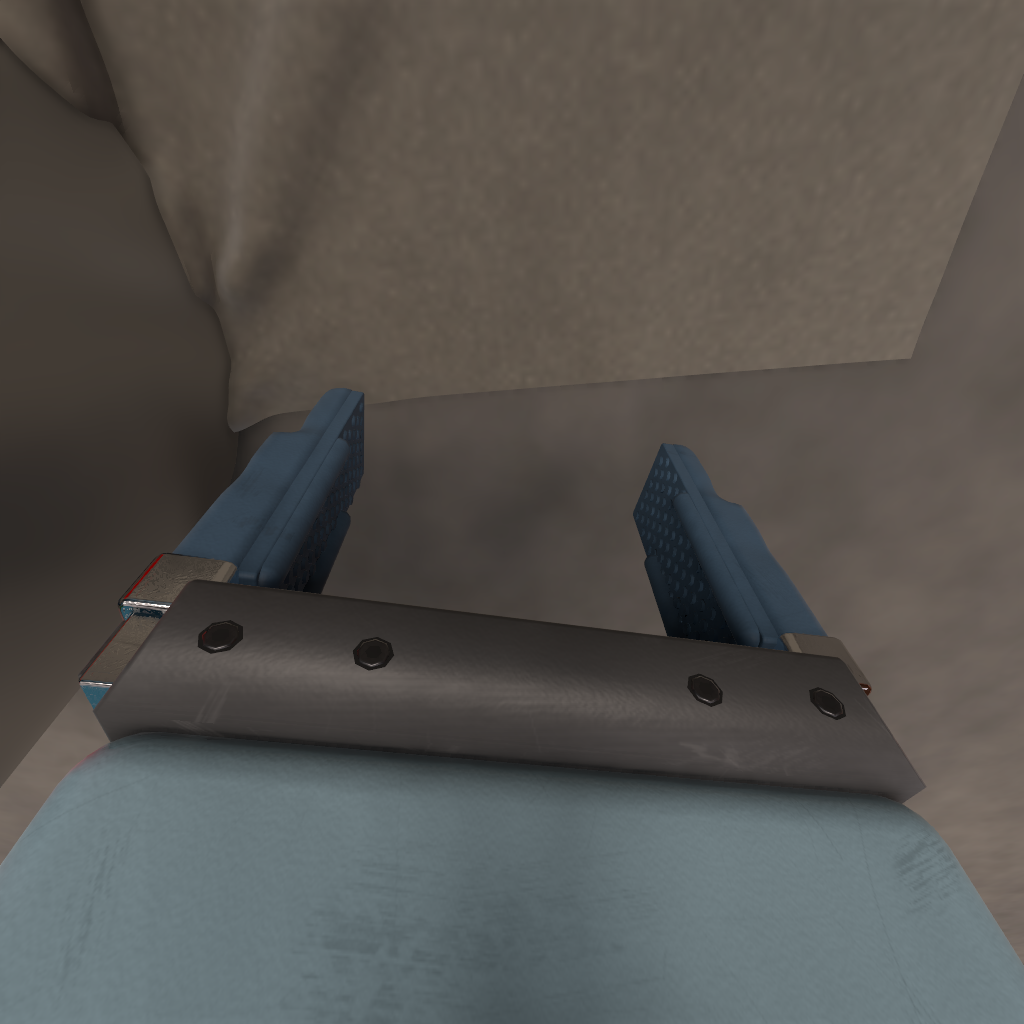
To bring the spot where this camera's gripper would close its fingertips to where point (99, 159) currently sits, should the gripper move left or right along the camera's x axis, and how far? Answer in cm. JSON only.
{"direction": "left", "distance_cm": 10.8}

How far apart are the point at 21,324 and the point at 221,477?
3.70 inches

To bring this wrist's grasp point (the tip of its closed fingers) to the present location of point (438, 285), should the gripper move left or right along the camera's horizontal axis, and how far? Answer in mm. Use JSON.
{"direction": "left", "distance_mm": 24}

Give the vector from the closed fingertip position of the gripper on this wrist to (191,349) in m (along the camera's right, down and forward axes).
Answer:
(-0.100, -0.034, 0.002)

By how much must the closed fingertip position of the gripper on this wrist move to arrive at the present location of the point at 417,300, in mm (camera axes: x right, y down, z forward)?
(-32, -56, 17)

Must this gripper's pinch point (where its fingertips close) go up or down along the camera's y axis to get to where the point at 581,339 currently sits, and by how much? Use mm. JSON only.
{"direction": "up", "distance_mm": 46}

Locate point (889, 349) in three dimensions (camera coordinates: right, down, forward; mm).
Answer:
(138, -60, 180)

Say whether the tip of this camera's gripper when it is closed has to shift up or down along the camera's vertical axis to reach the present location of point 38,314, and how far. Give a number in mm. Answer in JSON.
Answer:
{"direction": "up", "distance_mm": 26}

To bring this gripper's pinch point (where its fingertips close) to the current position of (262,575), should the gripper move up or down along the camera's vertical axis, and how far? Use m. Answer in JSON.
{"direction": "down", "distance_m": 0.027}

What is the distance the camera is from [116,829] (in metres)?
0.041

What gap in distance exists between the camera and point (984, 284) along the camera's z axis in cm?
16.9

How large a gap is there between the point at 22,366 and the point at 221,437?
0.079 meters

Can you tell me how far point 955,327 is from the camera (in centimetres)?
17.7

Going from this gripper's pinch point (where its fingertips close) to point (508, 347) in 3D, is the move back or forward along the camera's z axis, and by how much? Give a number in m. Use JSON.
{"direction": "forward", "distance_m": 0.027}

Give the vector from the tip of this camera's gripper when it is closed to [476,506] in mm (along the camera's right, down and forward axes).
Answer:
(-15, 14, 71)

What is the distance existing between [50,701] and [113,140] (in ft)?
0.500

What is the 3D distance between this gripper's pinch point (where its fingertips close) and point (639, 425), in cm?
7.3

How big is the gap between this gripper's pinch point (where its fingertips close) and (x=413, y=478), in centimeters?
7.5

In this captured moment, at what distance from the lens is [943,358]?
184 mm

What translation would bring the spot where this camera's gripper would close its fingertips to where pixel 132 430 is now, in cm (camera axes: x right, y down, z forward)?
(-10.0, -0.5, -2.2)
